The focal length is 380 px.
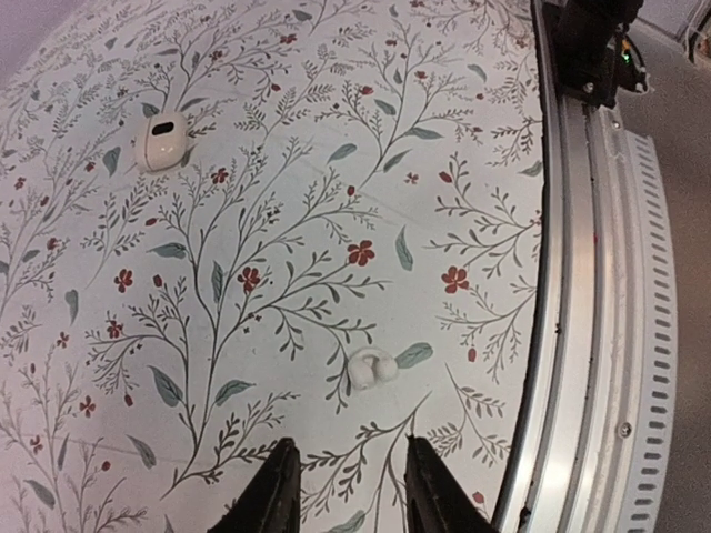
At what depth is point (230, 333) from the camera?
22.3 centimetres

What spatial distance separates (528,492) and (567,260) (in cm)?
15.9

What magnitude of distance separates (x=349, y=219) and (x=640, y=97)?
0.38m

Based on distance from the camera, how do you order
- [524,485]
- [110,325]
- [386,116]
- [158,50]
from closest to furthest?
1. [524,485]
2. [110,325]
3. [386,116]
4. [158,50]

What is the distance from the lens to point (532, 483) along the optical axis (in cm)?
18.4

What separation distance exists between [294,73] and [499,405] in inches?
12.31

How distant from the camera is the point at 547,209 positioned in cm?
25.8

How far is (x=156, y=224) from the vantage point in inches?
9.96

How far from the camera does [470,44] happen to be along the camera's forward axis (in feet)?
1.10

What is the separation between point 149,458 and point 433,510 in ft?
0.67

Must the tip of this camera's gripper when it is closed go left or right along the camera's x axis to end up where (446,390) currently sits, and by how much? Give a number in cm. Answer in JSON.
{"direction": "right", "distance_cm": 5.5}

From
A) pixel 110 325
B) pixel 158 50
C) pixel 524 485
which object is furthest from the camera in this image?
pixel 158 50

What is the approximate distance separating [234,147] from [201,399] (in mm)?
188

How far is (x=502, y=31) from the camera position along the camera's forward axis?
352 millimetres

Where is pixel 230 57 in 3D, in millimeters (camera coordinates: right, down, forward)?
(-122, -204, 329)

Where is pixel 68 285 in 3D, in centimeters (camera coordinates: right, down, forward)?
(-21.7, 1.9, 23.4)

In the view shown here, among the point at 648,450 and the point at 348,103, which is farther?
the point at 348,103

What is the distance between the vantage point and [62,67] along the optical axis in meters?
0.35

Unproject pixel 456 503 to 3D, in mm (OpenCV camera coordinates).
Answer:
(20, 47, 62)

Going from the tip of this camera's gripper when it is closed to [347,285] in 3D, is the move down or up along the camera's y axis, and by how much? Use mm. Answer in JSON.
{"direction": "up", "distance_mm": 37}

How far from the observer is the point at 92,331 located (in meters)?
0.22

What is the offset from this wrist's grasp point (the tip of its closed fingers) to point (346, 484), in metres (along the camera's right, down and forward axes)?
(-0.004, 0.074, 0.094)

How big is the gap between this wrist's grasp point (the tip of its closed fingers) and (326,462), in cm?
11.8

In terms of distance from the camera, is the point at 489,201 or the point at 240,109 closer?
the point at 489,201

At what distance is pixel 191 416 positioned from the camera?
20.1cm

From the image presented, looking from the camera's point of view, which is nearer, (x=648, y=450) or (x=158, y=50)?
(x=648, y=450)

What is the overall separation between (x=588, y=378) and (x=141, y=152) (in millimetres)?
360
